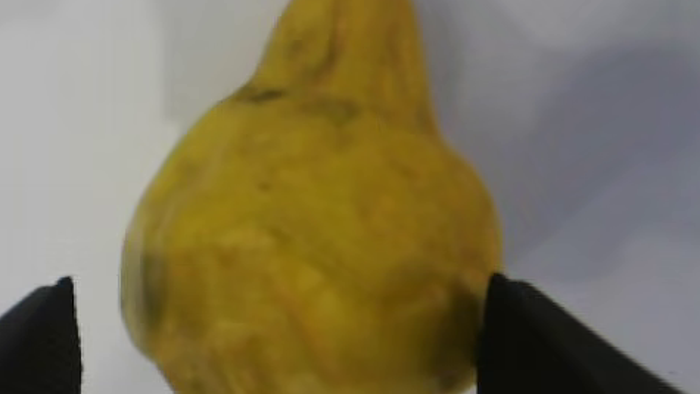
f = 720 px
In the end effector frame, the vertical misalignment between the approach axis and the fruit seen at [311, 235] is 2.2 cm up.
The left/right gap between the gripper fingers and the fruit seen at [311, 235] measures 0.5 cm to the right.
